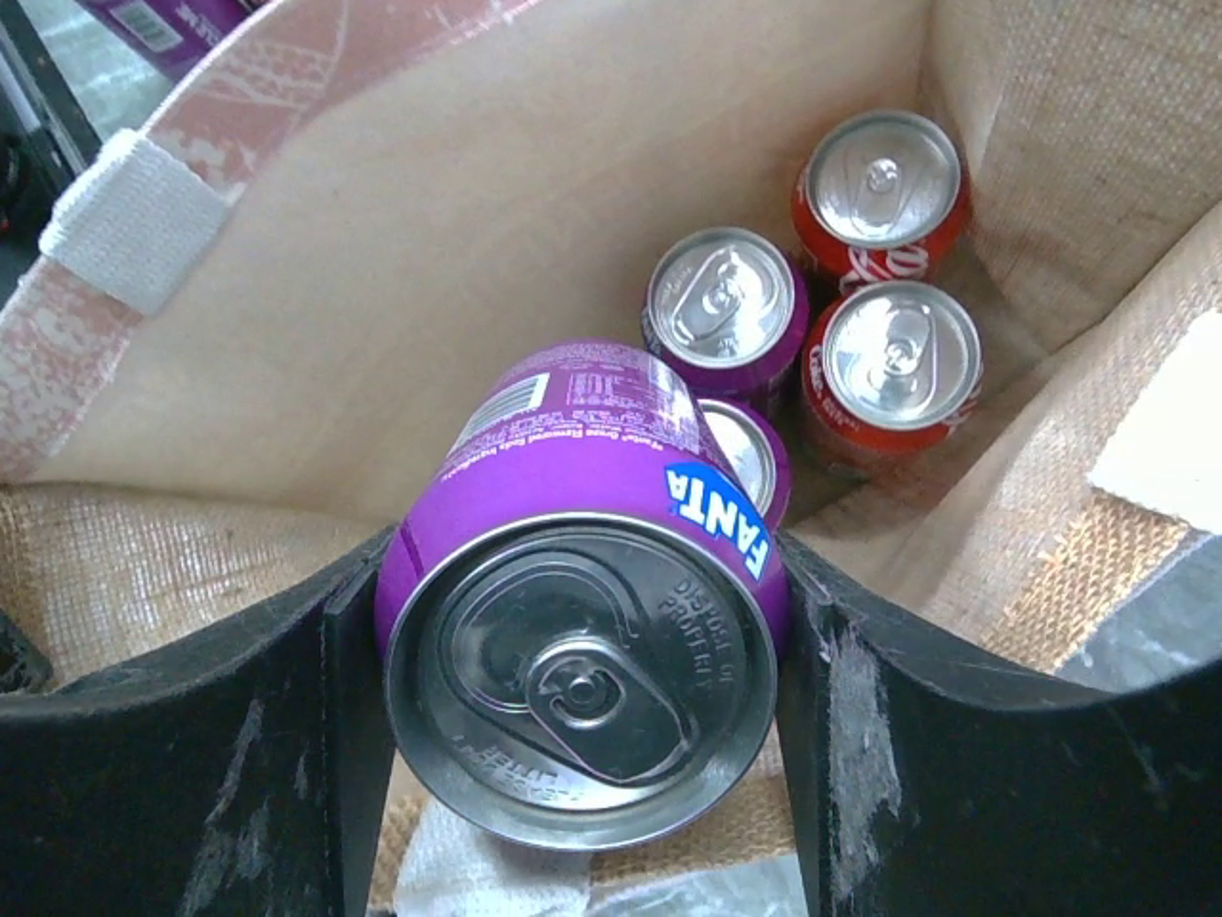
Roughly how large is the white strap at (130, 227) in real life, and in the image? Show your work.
Real span ≈ 3.9 cm
Opposite edges: (90, 283), (178, 161)
Apparent span = √((178 − 90)² + (283 − 161)²) = 150 px
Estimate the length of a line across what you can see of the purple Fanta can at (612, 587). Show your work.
Real span ≈ 6.0 cm
Opposite edges: (390, 717), (751, 506)
Apparent span = √((751 − 390)² + (717 − 506)²) = 418 px
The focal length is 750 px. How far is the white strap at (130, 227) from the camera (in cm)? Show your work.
Distance = focal length × real span / apparent span = 750 × 3.9 / 150 = 19.5 cm
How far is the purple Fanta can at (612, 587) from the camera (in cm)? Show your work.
Distance = focal length × real span / apparent span = 750 × 6.0 / 418 = 10.8 cm
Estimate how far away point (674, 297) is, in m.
0.284
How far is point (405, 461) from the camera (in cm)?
33.6
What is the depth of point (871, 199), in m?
0.274
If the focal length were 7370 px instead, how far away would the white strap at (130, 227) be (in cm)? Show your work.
Distance = focal length × real span / apparent span = 7370 × 3.9 / 150 = 191.6 cm
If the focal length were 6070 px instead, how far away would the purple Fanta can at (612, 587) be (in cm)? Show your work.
Distance = focal length × real span / apparent span = 6070 × 6.0 / 418 = 87.1 cm
